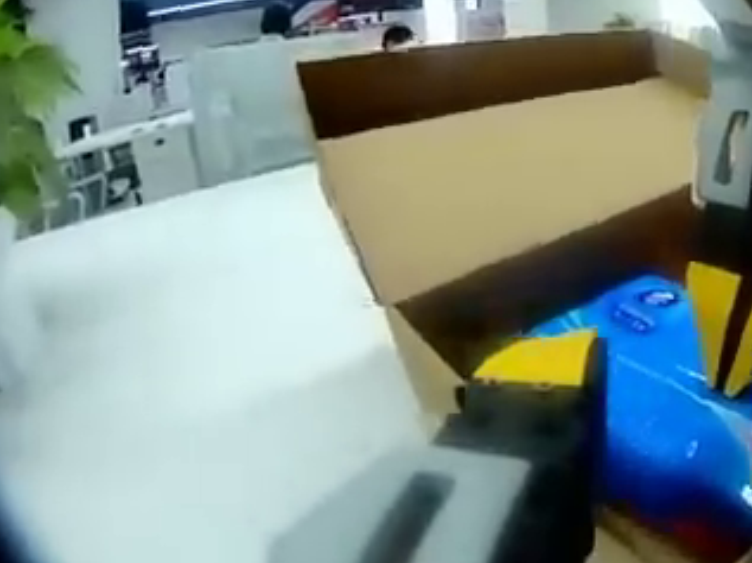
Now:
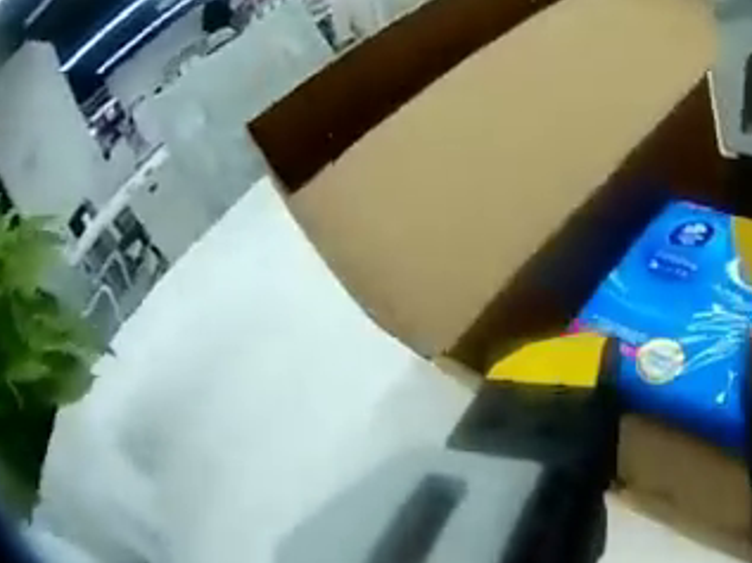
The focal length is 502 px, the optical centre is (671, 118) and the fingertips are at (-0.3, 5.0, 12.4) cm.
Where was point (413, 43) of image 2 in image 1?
[456, 75]
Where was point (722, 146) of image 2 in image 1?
[695, 195]
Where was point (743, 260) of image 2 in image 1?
[693, 304]
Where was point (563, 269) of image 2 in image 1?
[531, 287]
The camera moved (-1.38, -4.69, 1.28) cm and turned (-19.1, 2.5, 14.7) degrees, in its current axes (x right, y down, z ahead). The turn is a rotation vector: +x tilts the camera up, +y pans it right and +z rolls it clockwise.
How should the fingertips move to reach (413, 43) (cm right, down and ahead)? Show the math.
In image 1: (456, 75)
Lens distortion: too large to triangulate
Estimated depth ≈ 27.7 cm
Right of the camera ≈ -15.8 cm
Down from the camera ≈ -4.5 cm
From the fingertips = (right, down, depth) − fingertips = (-15.8, -4.5, 27.7) − (-0.3, 5.0, 12.4) = (-15.5, -9.5, 15.3) cm
Between the fingers? no
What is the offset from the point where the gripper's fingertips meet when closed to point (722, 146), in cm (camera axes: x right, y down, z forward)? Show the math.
In image 1: (695, 195)
Lens distortion: small
Corrected for the turn = (695, 195) rotated by (19.1, -2.5, -14.7) degrees = (670, 22)
Parallax in y = 22 − 146 = -124 px
Pixels from centre = 22 − 118 = -96 px
Depth = (focal length × move down − pixels from centre × move ahead) ÷ parallax = (502 × (-4.69) − (-96) × 1.28) ÷ (-124) = (-2354.38 − (-122.88)) ÷ (-124) = -2231.5 ÷ (-124) = 18.0 cm
Right of the camera = (x − centre x) × depth ÷ focal length = (722 − 671) × 18.0 ÷ 502 = 1.8 cm
Down from the camera = (y − centre y) × depth ÷ focal length = (146 − 118) × 18.0 ÷ 502 = 1.0 cm
From the fingertips = (right, down, depth) − fingertips = (1.8, 1.0, 18.0) − (-0.3, 5.0, 12.4) = (2.1, -4.0, 5.6) cm
Between the fingers? no
